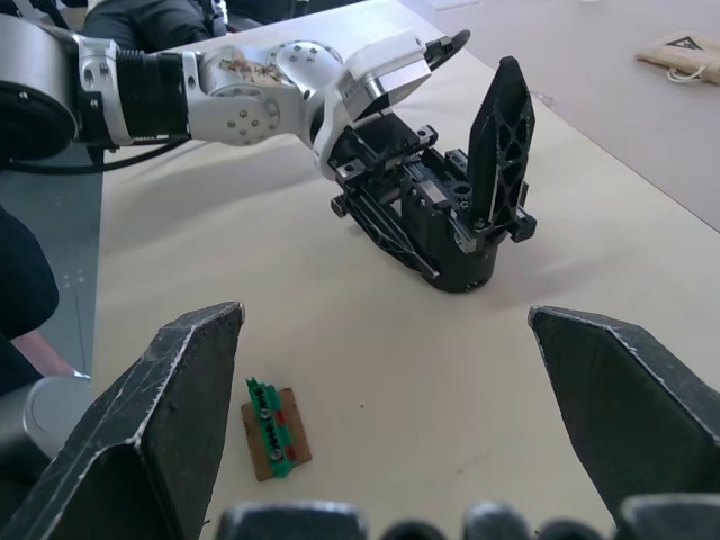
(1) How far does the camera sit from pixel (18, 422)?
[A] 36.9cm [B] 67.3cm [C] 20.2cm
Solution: A
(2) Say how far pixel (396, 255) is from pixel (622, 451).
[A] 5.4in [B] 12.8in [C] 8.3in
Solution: C
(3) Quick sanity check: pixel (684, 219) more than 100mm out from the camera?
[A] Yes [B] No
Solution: A
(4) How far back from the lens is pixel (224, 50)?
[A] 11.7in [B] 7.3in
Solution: A
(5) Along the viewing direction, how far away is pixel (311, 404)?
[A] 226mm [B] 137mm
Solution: A
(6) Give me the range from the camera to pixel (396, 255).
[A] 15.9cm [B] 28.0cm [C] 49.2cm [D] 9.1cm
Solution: B
